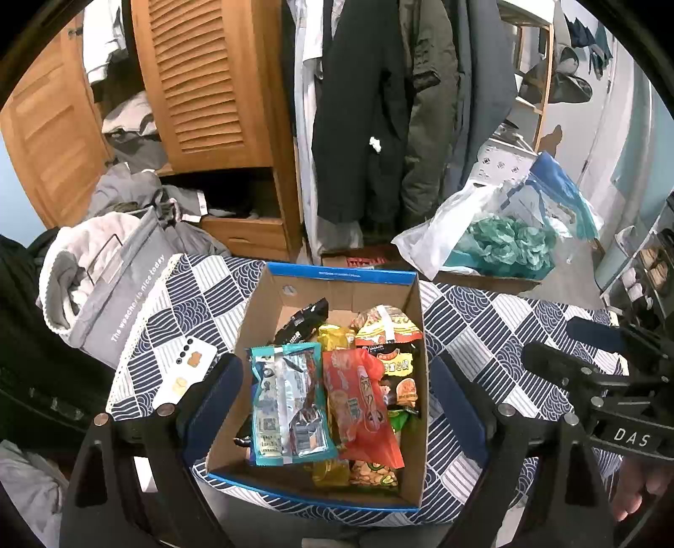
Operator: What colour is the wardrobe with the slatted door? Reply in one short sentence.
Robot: The wardrobe is orange-brown.
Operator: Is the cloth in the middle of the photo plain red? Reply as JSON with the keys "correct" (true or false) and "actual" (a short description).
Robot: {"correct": false, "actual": "navy and white with a geometric pattern"}
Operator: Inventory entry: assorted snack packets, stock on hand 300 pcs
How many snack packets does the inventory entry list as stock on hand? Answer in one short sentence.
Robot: The entry lists 300 pcs in stock.
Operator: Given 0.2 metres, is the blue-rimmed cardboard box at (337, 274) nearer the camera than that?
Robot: no
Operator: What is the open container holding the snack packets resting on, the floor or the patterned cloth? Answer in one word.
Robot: Cloth
